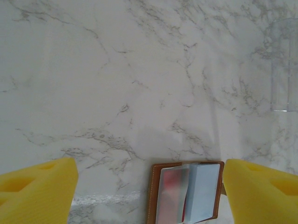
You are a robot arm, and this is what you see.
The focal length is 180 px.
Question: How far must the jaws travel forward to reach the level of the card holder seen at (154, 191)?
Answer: Estimated 99 millimetres.

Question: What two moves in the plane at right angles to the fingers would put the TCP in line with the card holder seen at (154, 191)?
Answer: 6 millimetres to the right and 151 millimetres down.

